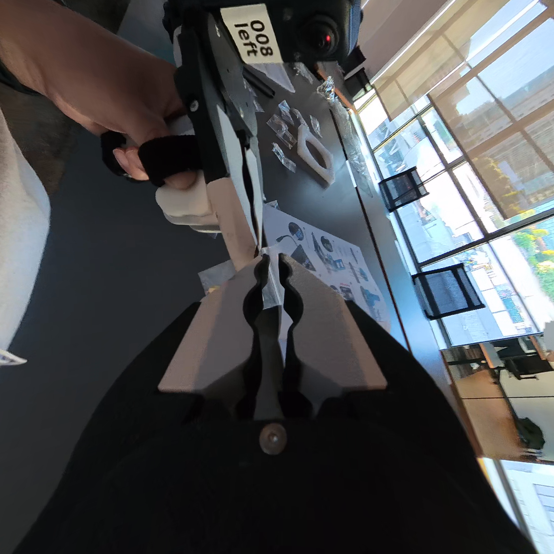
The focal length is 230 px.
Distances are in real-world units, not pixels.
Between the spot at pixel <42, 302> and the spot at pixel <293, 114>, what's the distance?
638 mm.

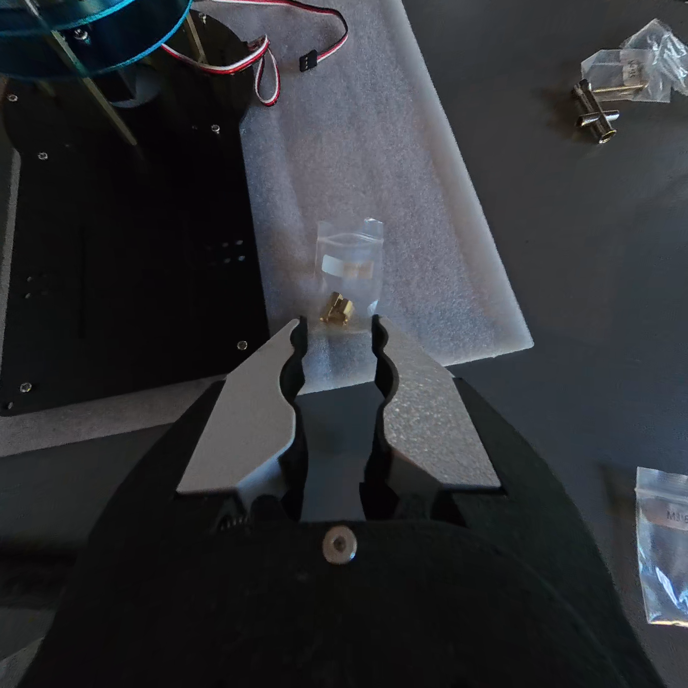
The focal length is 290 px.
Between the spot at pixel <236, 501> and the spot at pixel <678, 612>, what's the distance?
199 mm.

